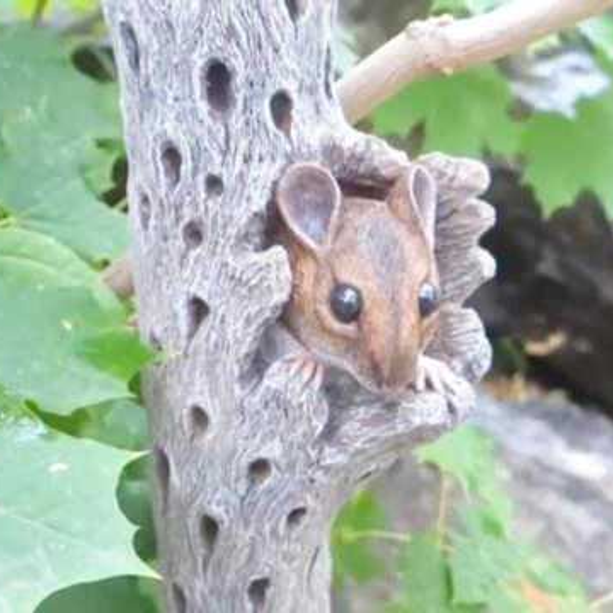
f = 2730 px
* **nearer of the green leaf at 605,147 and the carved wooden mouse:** The carved wooden mouse
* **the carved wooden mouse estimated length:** 3.8 cm
